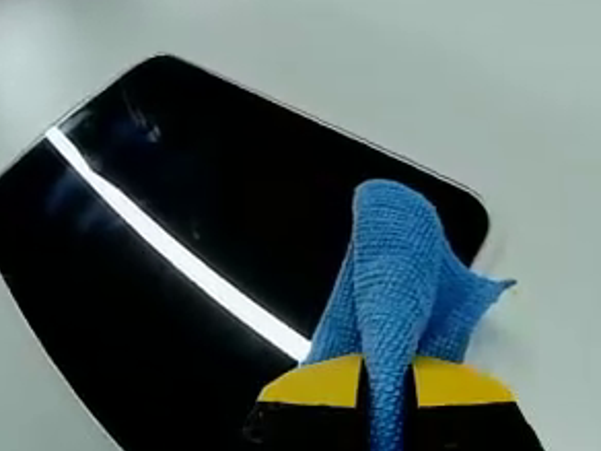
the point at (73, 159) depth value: 20.4 centimetres
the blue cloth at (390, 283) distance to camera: 11.4 centimetres
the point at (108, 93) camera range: 23.7 centimetres
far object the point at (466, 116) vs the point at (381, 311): the point at (466, 116)
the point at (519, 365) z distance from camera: 12.5 centimetres
